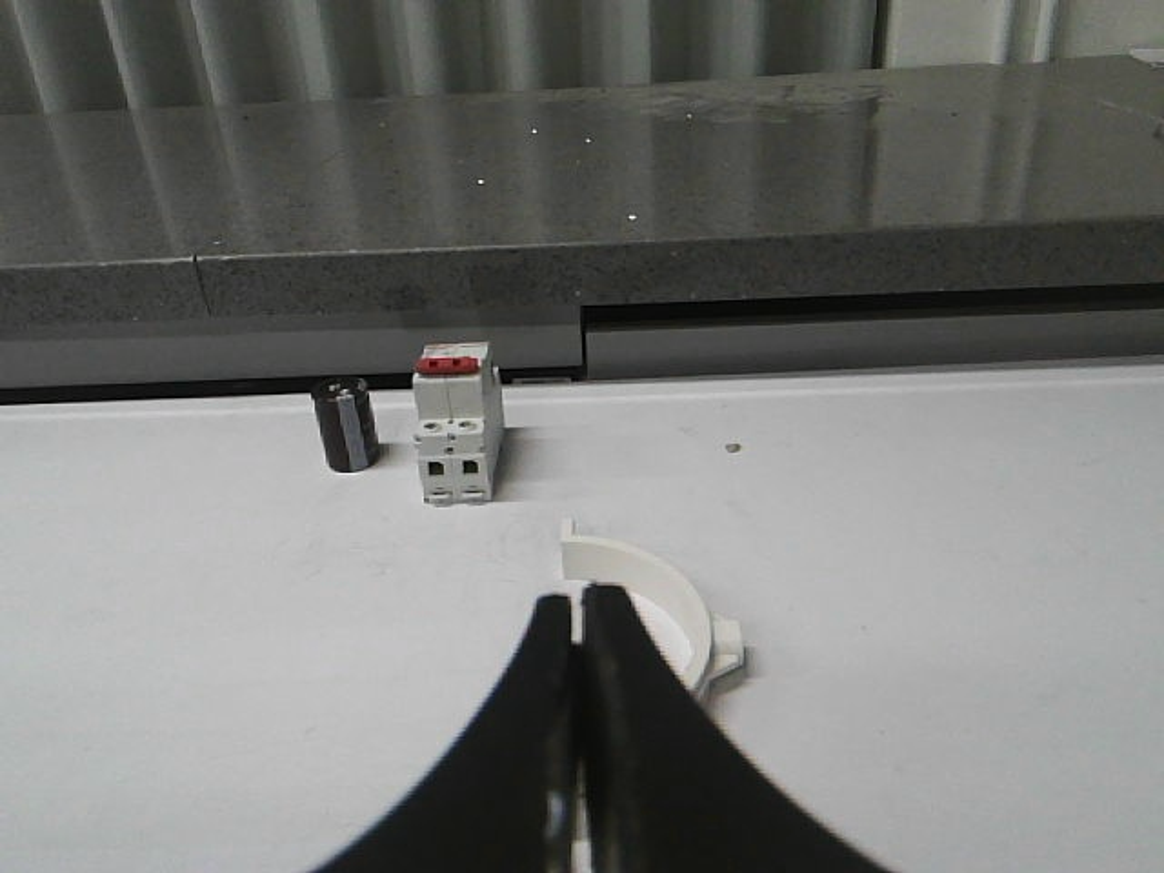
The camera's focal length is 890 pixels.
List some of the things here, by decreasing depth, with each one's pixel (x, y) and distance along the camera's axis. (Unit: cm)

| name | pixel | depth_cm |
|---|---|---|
| black cylinder | [342, 408] | 47.7 |
| white circuit breaker | [457, 393] | 45.0 |
| white curved plastic part | [715, 642] | 34.2 |

